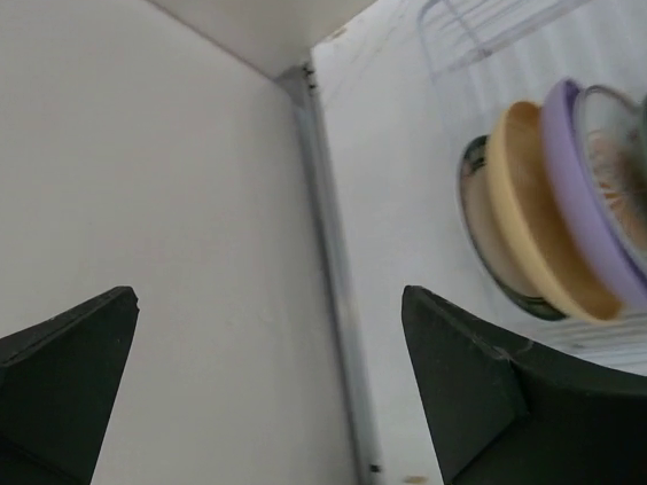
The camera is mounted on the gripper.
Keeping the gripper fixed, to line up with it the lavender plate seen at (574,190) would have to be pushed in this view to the left.
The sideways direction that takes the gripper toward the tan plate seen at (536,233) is right.
